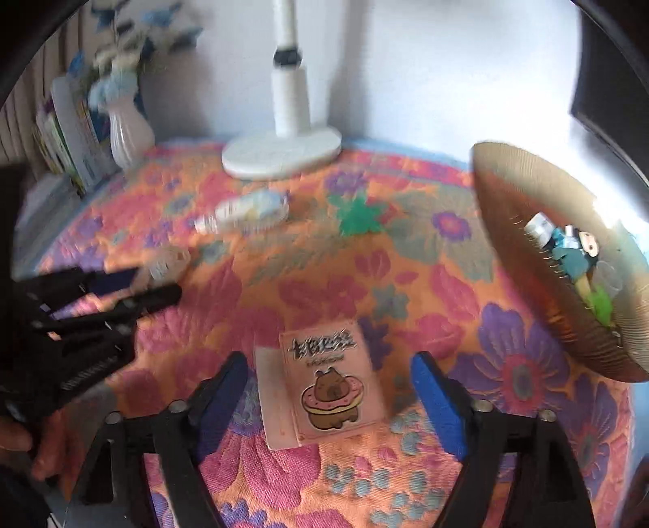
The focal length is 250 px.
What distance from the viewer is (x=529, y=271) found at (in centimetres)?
9.6

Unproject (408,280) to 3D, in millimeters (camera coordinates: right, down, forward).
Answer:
(54, -4, 160)

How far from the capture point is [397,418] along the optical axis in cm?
10.8

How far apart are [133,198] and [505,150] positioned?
1.461 feet

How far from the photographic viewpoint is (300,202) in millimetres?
213

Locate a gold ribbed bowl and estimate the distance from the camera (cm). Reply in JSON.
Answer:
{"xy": [527, 284], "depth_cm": 10.3}

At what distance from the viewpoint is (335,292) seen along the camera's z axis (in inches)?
6.08

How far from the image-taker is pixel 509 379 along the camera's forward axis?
113 mm

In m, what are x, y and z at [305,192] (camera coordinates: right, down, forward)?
(-0.021, -0.087, 0.222)

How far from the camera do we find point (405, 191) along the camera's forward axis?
22.4cm

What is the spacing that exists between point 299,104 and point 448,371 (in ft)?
1.050

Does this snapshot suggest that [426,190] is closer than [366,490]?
No

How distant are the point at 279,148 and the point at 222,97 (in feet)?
0.708

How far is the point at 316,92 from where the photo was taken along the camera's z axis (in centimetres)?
29.6

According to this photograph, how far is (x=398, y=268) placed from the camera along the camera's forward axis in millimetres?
166

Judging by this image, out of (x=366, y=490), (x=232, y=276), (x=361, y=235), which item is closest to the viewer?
(x=366, y=490)

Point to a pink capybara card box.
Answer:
(325, 384)

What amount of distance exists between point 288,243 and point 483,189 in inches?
5.44

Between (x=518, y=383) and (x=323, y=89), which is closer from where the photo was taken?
(x=518, y=383)
